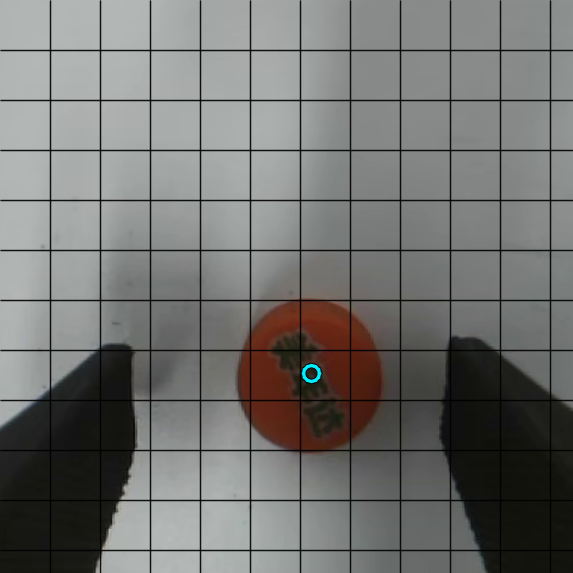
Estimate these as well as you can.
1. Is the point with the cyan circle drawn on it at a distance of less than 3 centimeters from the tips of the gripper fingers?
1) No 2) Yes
2) Yes
